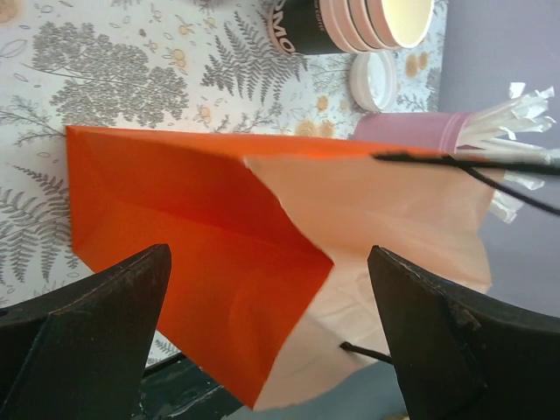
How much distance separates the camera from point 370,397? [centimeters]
73.6
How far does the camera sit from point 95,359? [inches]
3.4
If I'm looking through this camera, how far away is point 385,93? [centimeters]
52.3
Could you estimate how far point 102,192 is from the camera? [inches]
10.1
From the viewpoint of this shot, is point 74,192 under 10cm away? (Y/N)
N
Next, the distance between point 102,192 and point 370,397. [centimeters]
71.9
